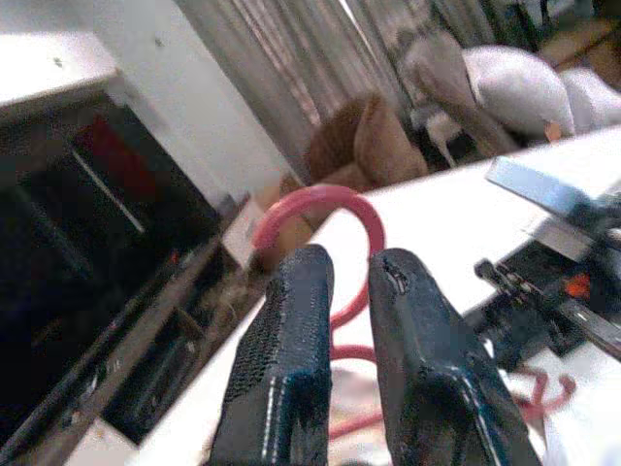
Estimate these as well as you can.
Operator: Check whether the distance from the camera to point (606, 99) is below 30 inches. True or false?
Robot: False
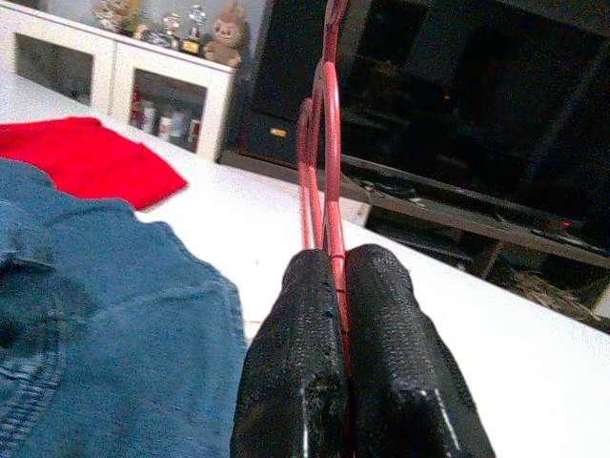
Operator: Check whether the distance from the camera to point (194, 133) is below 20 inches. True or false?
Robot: False
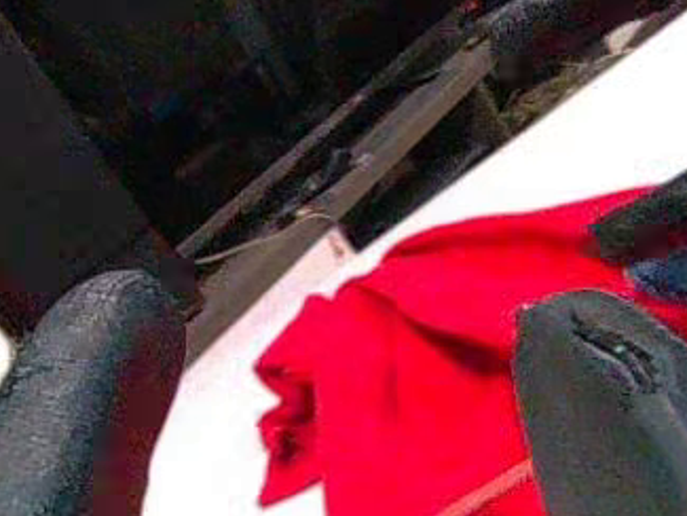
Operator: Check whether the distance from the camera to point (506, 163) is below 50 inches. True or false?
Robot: True
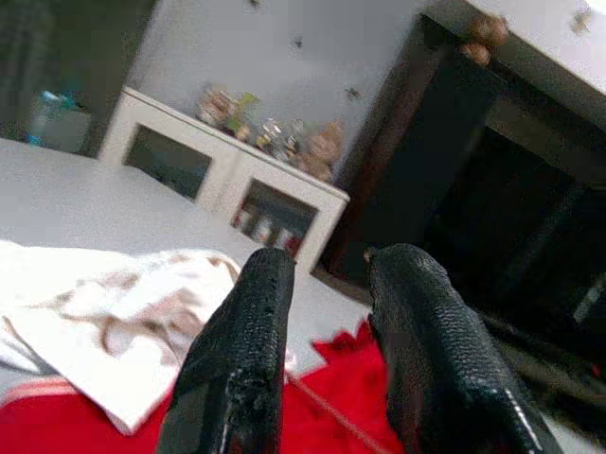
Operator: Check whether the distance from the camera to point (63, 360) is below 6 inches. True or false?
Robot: False
